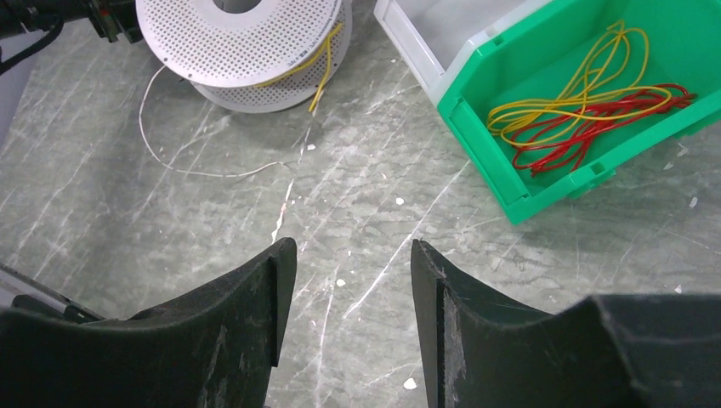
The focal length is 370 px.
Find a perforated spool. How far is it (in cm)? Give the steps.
Location: (226, 50)
Opposite edges: (148, 43), (320, 43)
Size in the image = 320 - 148 = 172 px
Actual size: about 16.4 cm
Distance = focal length * actual size / size in the image = 370 * 16.4 / 172 = 35.3 cm
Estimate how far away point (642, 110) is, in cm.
28.1
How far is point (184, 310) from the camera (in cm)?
8.0
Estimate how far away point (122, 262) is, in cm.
44.0
